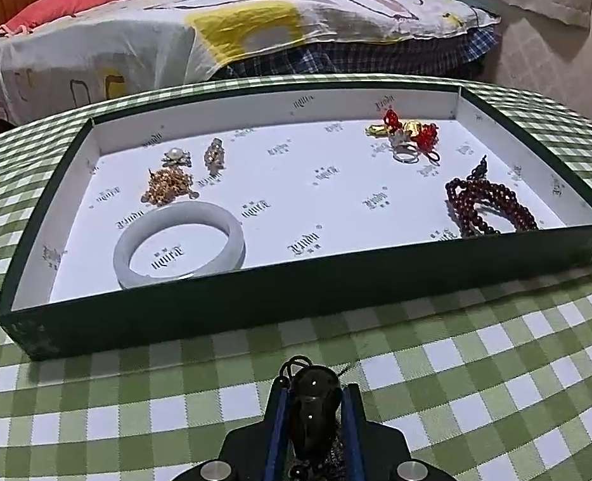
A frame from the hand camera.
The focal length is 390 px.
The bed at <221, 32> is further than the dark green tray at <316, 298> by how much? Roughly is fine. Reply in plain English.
Measured from the camera, the bed at <221, 32> sits behind the dark green tray at <316, 298> by 34 cm.

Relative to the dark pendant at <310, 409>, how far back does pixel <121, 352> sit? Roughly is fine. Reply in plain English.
Relative to the camera, pixel <121, 352> is deeper than the dark pendant at <310, 409> by 5 cm.

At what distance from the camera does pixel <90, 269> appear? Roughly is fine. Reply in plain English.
Along the camera's viewing axis, pixel <90, 269> is 19 cm out.

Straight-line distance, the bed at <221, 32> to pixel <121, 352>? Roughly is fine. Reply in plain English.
Between the bed at <221, 32> and pixel <121, 352>, the distance is 49 cm.

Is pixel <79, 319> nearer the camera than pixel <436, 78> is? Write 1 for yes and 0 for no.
1

